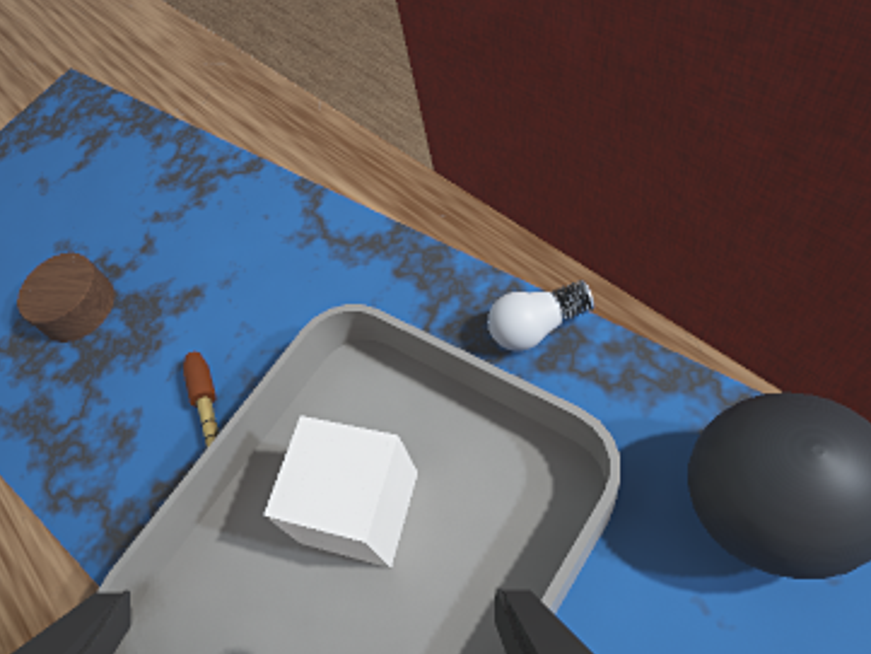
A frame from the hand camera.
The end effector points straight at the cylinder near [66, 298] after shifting 0.137 m left and 0.045 m up.
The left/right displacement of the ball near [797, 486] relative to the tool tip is 0.125 m right.
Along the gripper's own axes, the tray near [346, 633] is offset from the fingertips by 0.004 m right, 0.066 m down and 0.103 m forward.
